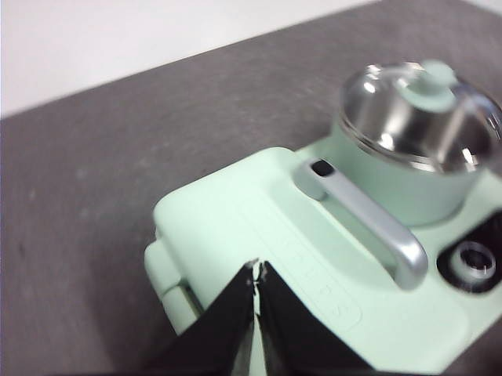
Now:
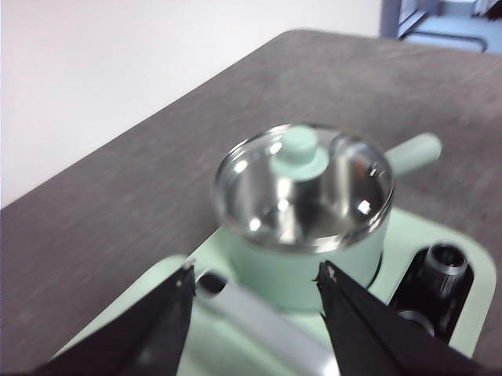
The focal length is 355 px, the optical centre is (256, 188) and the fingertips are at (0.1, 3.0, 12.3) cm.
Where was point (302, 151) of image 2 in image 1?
[435, 83]
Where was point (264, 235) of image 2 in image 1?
[376, 142]
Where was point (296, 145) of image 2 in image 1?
[433, 75]
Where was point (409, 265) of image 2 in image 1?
[491, 218]
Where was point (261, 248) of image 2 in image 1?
[371, 151]
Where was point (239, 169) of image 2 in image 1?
[368, 87]
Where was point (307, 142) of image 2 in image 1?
[443, 76]
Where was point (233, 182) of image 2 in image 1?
[358, 97]
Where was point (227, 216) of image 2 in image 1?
[345, 121]
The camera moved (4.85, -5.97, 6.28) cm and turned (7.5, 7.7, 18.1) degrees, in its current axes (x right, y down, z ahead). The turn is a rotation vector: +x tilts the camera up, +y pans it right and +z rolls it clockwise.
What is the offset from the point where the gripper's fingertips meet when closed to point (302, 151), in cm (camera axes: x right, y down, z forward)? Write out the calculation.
In image 1: (435, 83)
Lens distortion: small
Corrected for the turn = (435, 83) rotated by (-7.5, -7.7, -18.1) degrees = (344, 97)
Shift in y = 97 - 151 = -54 px
Pixels from centre = 97 - 188 = -91 px
Depth = (focal length * move down - pixels from centre * move ahead) / shift = (355 * (-5.97) - (-91) * 6.28) / (-54) = (-2119.35 - (-571.48)) / (-54) = -1547.87 / (-54) = 28.7 cm
Right of the camera = (x - centre x) * depth / focal length = (302 - 256) * 28.7 / 355 = 3.7 cm
Down from the camera = (y - centre y) * depth / focal length = (151 - 188) * 28.7 / 355 = -3.0 cm
Offset = (right, down, depth) - fingertips = (3.7, -3.0, 28.7) - (0.1, 3.0, 12.3) = (3.6, -6.0, 16.4) cm
Is that point where the fingertips would close? no
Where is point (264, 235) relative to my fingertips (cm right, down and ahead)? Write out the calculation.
In image 1: (376, 142)
Lens distortion: small
Corrected for the turn = (376, 142) rotated by (-7.5, -7.7, -18.1) degrees = (312, 163)
Shift in y = 163 - 235 = -72 px
Pixels from centre = 163 - 188 = -25 px
Depth = (focal length * move down - pixels from centre * move ahead) / shift = (355 * (-5.97) - (-25) * 6.28) / (-72) = (-2119.35 - (-157)) / (-72) = -1962.35 / (-72) = 27.3 cm
Right of the camera = (x - centre x) * depth / focal length = (264 - 256) * 27.3 / 355 = 0.6 cm
Down from the camera = (y - centre y) * depth / focal length = (235 - 188) * 27.3 / 355 = 3.6 cm
Offset = (right, down, depth) - fingertips = (0.6, 3.6, 27.3) - (0.1, 3.0, 12.3) = (0.5, 0.6, 15.0) cm
Is that point where the fingertips would close? no
